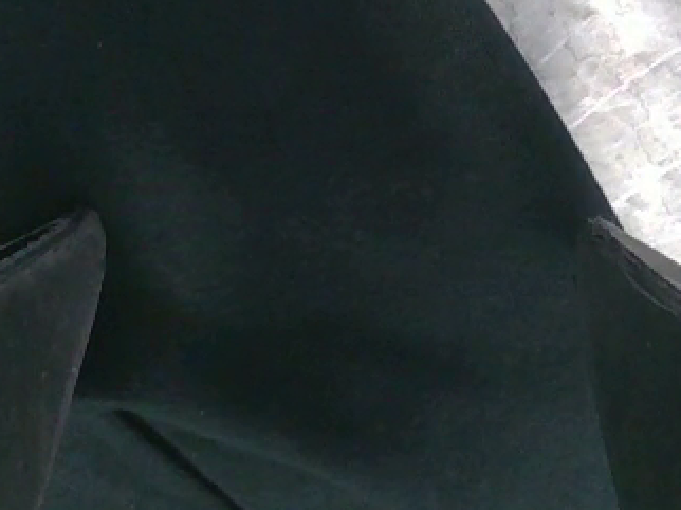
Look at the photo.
For the fingertips to be even with the black cloth at (204,34), the arm must advance 2.1 centimeters.
Horizontally, the black cloth at (204,34) is offset from the gripper to the left.
